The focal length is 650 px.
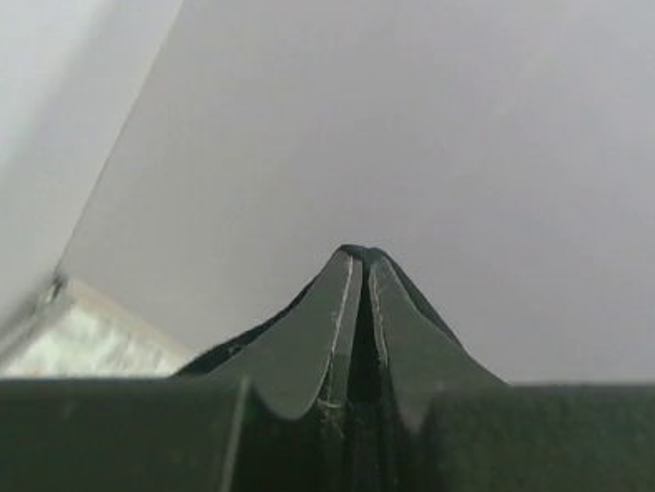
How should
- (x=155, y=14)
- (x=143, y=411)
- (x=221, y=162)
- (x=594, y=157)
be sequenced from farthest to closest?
(x=221, y=162), (x=594, y=157), (x=155, y=14), (x=143, y=411)

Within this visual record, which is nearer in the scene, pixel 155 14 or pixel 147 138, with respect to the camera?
pixel 155 14

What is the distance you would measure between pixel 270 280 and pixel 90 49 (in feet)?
1.316

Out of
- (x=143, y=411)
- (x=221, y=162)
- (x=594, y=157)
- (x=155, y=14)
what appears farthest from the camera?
(x=221, y=162)

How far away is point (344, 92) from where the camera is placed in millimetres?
774

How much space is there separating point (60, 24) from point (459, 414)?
1.810ft

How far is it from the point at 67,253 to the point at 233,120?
0.319 meters

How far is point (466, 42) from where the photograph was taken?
72.7cm

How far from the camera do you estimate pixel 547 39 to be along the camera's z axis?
0.710m

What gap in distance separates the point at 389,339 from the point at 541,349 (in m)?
0.827

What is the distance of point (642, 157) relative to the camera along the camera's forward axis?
0.744 metres

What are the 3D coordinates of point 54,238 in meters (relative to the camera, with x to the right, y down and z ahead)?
(-0.341, -0.011, 0.838)

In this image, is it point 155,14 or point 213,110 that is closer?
point 155,14

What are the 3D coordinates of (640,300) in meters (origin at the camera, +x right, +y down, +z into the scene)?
(0.400, 0.069, 0.814)

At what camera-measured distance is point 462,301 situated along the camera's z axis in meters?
0.855

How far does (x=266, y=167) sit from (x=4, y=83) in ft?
1.251

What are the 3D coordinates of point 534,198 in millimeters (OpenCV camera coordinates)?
(255, -58, 786)

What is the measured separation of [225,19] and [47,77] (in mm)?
274

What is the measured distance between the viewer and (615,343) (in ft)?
2.764

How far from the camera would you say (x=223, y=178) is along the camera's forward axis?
845 millimetres

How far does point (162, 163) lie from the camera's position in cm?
85.2

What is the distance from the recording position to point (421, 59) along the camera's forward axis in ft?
2.437

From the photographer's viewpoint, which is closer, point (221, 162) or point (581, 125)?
point (581, 125)
